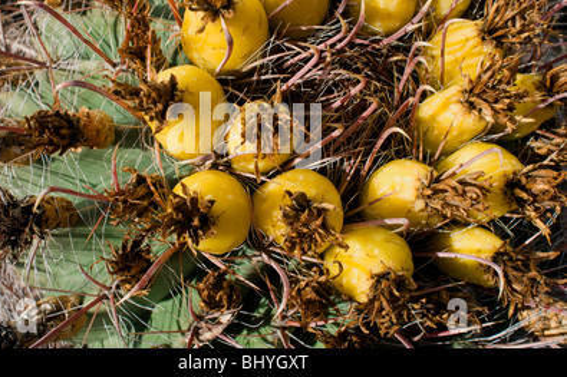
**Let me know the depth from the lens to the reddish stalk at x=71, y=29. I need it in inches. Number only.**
9.7

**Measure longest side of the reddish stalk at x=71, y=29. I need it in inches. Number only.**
1.6

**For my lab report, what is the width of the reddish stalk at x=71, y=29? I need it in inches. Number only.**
0.1

